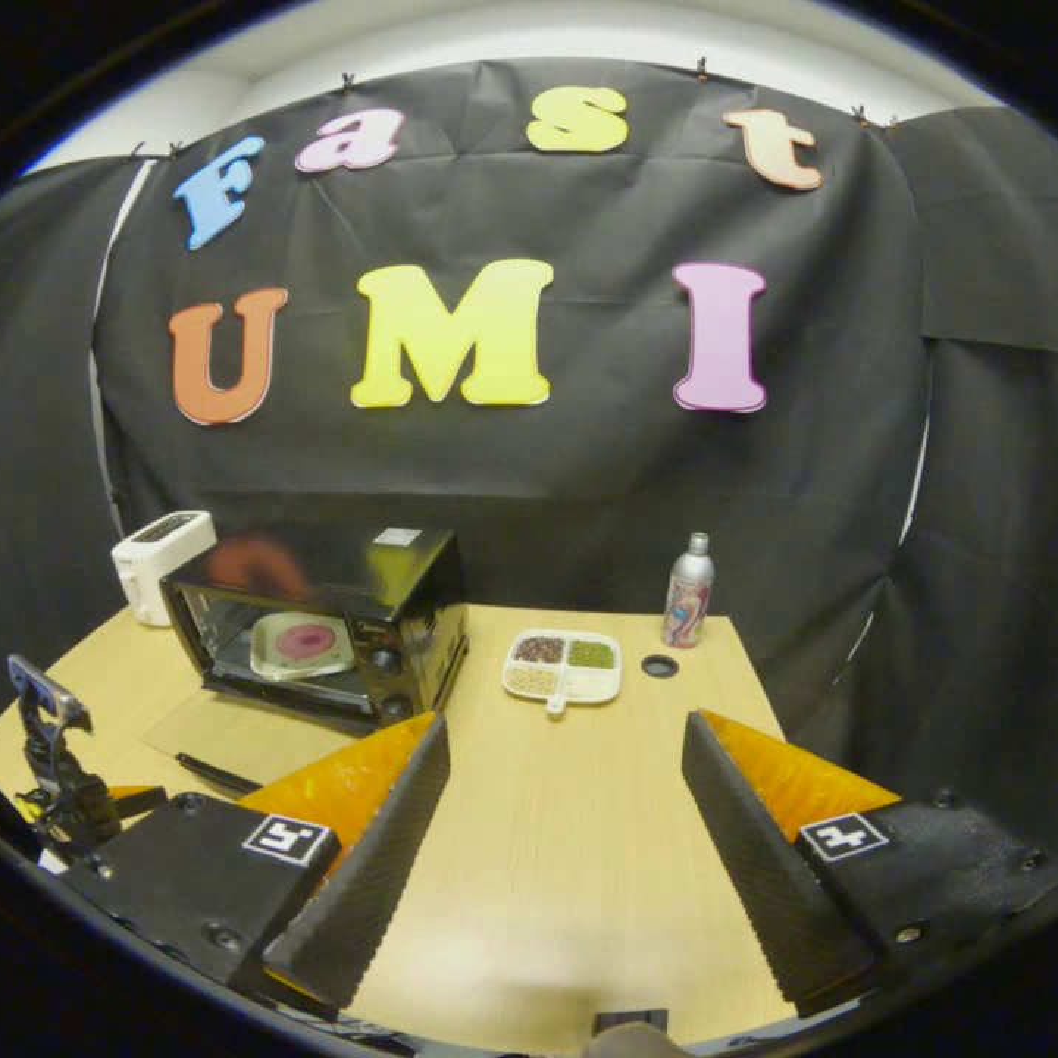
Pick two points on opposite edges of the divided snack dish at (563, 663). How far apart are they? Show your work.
Actual span ≈ 15.7 cm
Opposite edges: (501, 673), (619, 673)
Apparent span = 619 − 501 = 118 px
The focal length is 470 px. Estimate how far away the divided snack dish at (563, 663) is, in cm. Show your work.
Distance from the camera = focal length × actual span / apparent span = 470 × 15.7 / 118 = 62.5 cm
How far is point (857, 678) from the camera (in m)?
0.842
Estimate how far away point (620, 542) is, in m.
0.819
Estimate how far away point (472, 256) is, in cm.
65.2
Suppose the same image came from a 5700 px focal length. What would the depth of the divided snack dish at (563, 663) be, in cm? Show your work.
Distance from the camera = focal length × actual span / apparent span = 5700 × 15.7 / 118 = 758.4 cm
